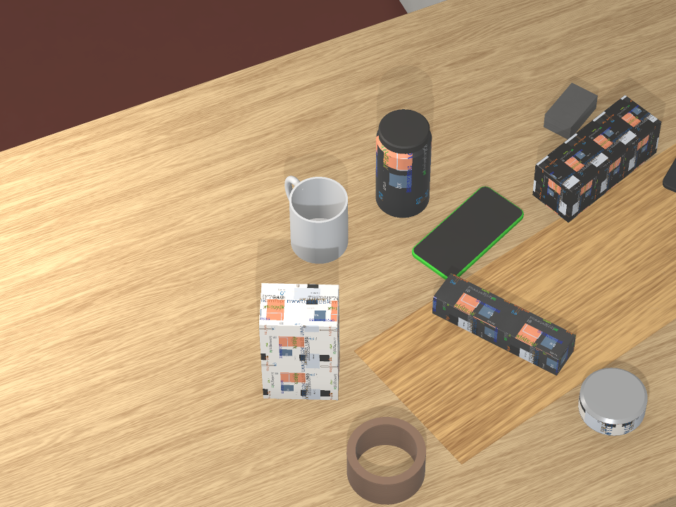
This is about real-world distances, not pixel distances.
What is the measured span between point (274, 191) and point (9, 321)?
405 millimetres

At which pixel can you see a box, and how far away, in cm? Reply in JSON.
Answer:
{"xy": [503, 324], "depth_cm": 290.1}

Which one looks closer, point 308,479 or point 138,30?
point 308,479

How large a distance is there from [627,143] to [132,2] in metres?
1.671

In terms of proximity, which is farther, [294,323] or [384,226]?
[384,226]

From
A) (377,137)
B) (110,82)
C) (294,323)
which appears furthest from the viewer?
(110,82)

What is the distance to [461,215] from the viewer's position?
3047 mm

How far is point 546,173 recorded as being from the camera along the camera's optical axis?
301.7cm

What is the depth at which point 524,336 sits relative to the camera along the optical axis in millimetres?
2889

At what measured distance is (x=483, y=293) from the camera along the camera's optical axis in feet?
9.616

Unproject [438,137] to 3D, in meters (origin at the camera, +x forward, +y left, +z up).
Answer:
(3.140, -0.139, 0.161)

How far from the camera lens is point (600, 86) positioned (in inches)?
125.78

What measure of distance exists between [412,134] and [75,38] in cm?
161.0

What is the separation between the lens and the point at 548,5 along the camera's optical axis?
3290mm

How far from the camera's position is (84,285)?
2.990 metres

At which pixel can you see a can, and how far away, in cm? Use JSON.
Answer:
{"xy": [612, 401], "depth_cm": 283.3}

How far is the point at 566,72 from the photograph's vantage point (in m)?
3.212

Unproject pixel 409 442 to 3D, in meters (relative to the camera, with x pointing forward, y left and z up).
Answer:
(2.807, -0.089, -0.235)

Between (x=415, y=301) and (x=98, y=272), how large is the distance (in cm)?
42.3
